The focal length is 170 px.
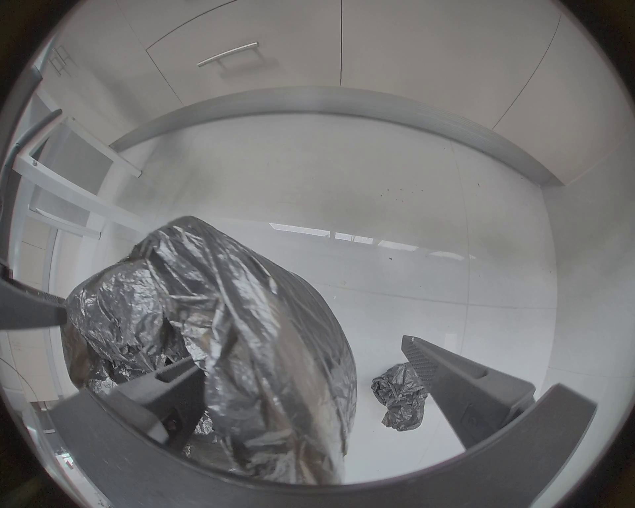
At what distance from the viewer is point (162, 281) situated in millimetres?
56

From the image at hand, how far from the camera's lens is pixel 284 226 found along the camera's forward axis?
1.098 ft

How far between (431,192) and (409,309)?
0.261 m

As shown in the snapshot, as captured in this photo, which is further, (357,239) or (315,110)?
(315,110)

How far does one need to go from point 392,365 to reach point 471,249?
0.296 metres

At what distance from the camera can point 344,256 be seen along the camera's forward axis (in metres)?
0.316

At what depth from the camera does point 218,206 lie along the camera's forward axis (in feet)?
1.169

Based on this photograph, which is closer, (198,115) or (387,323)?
(387,323)

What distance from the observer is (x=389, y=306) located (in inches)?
11.48

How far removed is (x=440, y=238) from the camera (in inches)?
12.17

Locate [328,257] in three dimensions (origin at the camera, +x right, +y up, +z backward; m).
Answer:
(0.019, -0.005, -0.317)

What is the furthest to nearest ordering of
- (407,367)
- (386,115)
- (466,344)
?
(386,115), (466,344), (407,367)

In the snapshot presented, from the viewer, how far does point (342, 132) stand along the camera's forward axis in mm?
381

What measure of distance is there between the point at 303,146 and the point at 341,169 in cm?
12.2

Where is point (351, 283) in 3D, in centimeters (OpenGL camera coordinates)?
(6.0, -5.3, -30.6)

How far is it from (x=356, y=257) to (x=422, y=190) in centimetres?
22.2

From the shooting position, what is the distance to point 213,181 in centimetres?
37.6

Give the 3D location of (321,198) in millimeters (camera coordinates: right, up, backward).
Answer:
(6, 115, -343)

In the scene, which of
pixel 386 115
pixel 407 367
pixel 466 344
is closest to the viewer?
pixel 407 367

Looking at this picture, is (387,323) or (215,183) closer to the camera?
(387,323)

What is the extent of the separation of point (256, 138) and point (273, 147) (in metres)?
0.073

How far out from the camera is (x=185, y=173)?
0.395 metres

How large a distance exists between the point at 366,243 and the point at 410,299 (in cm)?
13.5
